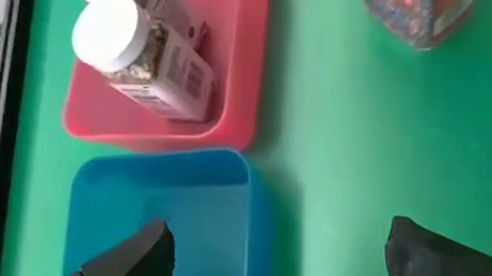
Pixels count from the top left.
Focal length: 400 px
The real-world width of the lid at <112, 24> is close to 4.5 cm.
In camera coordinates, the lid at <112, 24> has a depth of 23.1 cm.
